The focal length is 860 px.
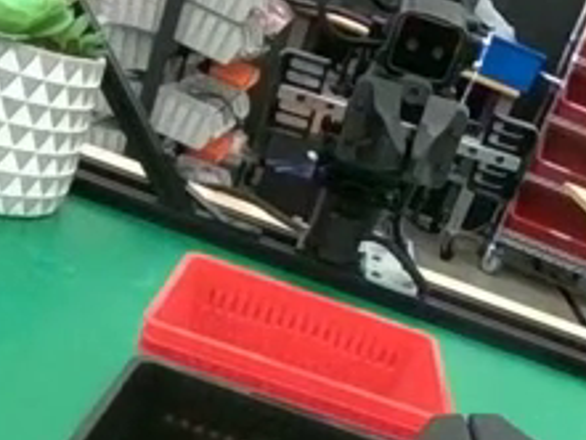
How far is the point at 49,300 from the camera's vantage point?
1.779 feet

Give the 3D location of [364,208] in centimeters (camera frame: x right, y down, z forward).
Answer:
(6.3, -0.9, 74.3)

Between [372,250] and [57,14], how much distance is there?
12.89 inches

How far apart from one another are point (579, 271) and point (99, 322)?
156.60 inches

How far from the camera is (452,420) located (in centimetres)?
10.1

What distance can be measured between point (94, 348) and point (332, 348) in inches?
5.37

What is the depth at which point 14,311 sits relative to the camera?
511mm

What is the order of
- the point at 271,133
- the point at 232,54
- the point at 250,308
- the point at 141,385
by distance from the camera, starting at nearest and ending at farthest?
the point at 141,385, the point at 250,308, the point at 271,133, the point at 232,54

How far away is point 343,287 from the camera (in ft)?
2.435

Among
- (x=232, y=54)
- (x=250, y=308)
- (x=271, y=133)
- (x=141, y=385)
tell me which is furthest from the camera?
(x=232, y=54)

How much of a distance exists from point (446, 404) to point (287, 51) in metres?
0.274

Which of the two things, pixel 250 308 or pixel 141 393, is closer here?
pixel 141 393

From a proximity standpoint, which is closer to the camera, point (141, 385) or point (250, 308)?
point (141, 385)

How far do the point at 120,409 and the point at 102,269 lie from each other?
29.3cm

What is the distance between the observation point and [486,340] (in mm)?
741

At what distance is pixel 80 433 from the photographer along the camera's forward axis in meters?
0.293

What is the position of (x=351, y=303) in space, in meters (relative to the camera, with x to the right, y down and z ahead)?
(0.051, 0.072, 0.728)

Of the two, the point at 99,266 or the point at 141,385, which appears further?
the point at 99,266

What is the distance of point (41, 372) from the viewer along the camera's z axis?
0.456 metres

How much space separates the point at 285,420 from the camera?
0.362 m

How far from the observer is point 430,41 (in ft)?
1.894

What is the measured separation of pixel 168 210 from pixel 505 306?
0.331 meters

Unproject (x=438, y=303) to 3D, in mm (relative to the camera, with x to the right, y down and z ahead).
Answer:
(131, 75, 758)
